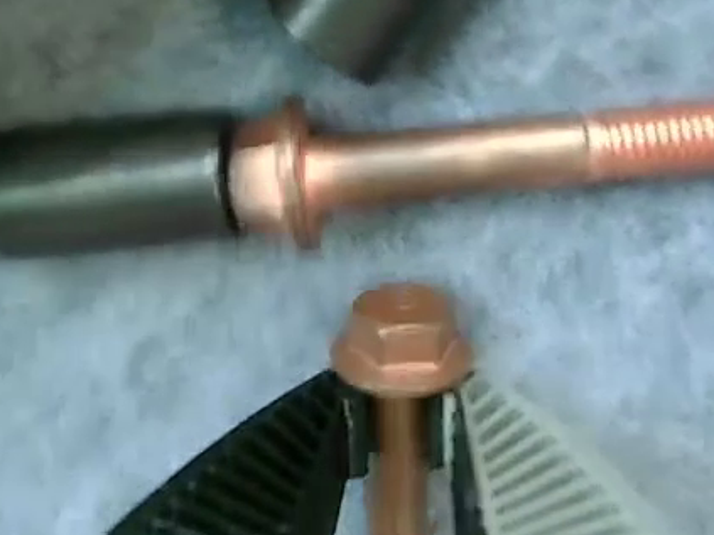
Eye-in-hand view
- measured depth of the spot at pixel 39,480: 5.2 inches
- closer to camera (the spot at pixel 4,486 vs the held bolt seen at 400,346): the held bolt seen at 400,346
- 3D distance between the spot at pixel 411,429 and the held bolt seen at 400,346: 0.7 inches
